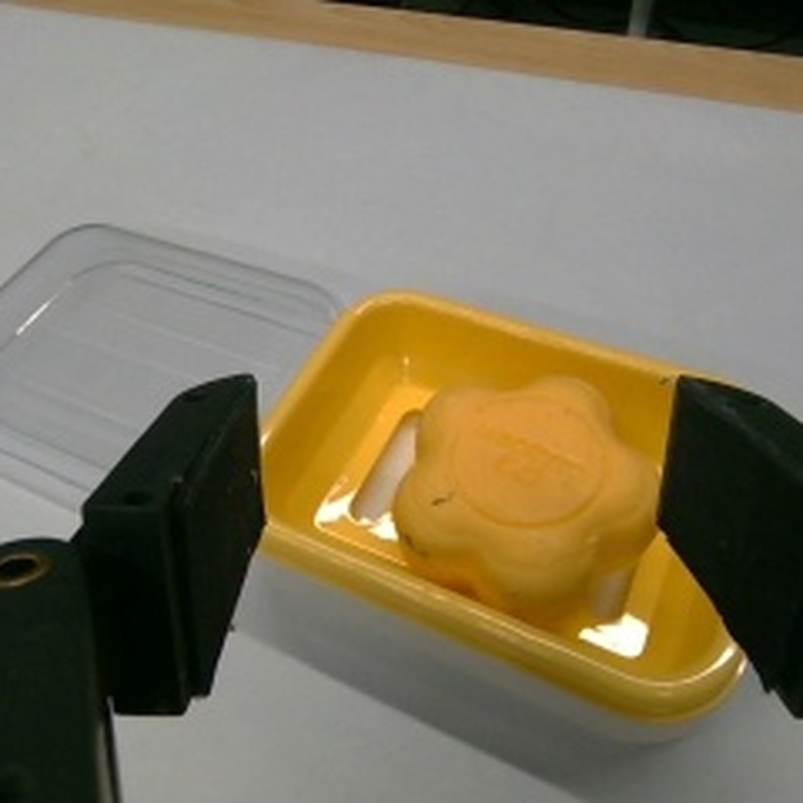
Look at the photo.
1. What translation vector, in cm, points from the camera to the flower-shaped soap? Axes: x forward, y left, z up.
(16.7, -2.9, -2.1)
